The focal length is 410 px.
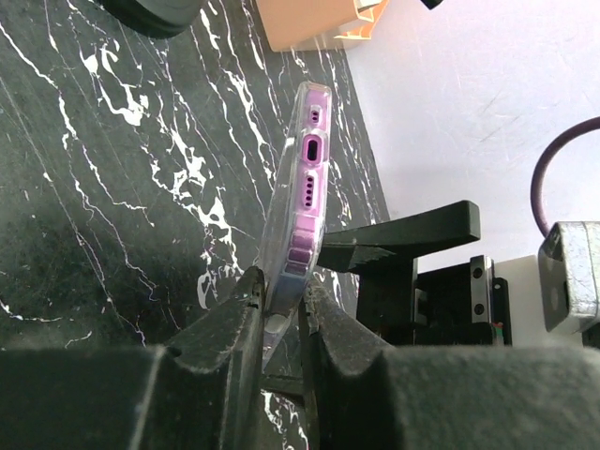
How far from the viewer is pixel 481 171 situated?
70.6 cm

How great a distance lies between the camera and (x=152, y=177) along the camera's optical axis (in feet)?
0.72

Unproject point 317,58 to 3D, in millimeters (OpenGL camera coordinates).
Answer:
(22, 215, -525)

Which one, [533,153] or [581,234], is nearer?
[581,234]

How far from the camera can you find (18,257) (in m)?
0.15

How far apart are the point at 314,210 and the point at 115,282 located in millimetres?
117

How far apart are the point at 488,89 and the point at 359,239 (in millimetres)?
540

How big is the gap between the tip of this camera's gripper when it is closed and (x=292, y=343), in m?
0.19

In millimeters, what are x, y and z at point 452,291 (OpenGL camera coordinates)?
(89, -39, -240)

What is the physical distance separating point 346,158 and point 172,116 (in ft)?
1.15

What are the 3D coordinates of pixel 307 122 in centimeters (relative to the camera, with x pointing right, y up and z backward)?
(0.2, 3.3, -13.1)

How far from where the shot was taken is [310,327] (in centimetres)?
9.2

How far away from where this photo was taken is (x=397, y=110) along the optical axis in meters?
0.71

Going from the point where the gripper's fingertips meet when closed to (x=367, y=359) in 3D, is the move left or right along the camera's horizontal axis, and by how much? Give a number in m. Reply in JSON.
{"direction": "right", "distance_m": 0.018}

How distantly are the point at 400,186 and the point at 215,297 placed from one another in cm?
57.4

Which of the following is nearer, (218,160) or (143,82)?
(143,82)

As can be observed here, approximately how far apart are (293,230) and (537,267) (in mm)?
159

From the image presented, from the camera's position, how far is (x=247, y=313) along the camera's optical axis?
0.10 metres

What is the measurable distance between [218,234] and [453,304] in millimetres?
151

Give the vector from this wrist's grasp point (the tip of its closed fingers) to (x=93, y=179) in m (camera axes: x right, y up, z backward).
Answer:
(-0.089, 0.040, -0.035)

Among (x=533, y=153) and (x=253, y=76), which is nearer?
(x=253, y=76)

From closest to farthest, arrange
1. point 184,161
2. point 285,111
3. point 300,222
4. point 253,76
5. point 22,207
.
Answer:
point 300,222, point 22,207, point 184,161, point 253,76, point 285,111

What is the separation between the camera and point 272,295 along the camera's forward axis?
12.5cm

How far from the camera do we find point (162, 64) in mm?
244

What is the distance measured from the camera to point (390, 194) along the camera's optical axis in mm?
770

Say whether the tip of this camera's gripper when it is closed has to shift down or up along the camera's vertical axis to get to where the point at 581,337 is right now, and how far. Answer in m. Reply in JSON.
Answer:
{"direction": "down", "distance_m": 0.029}

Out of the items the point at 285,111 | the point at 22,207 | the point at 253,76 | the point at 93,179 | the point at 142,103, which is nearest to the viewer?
the point at 22,207
